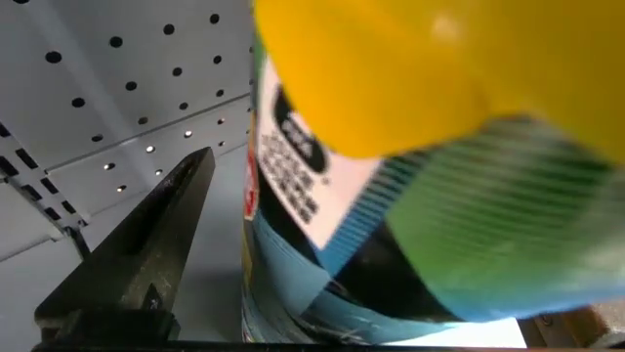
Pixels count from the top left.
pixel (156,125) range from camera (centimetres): 19.6
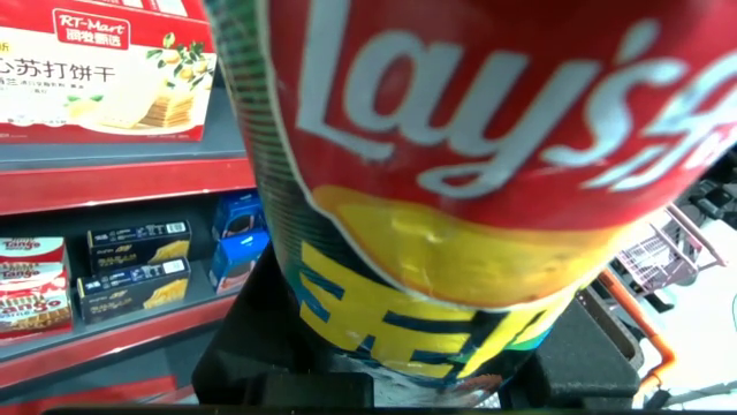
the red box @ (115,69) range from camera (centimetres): 33.1
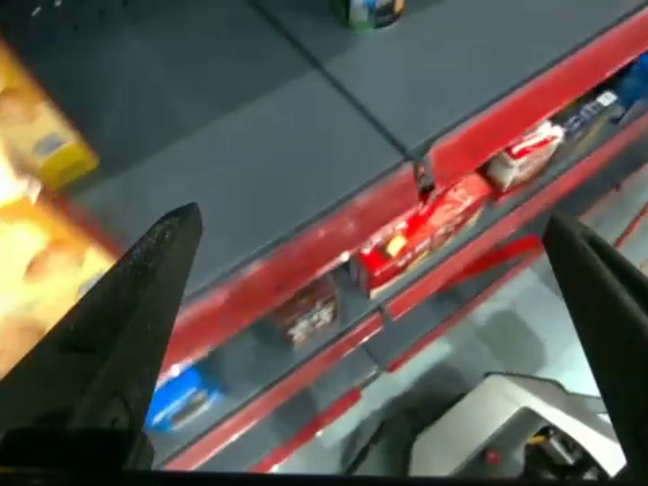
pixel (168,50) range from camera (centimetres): 38.3
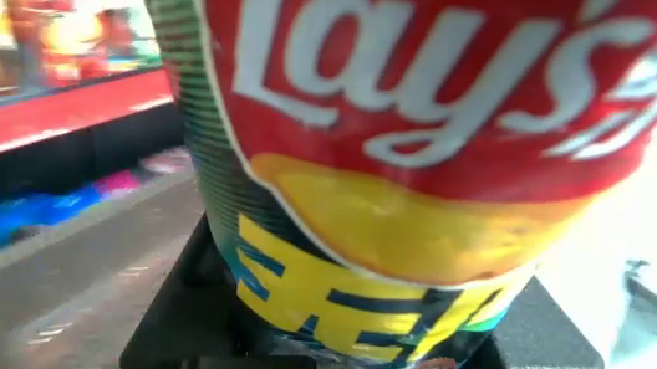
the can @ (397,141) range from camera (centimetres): 4.4
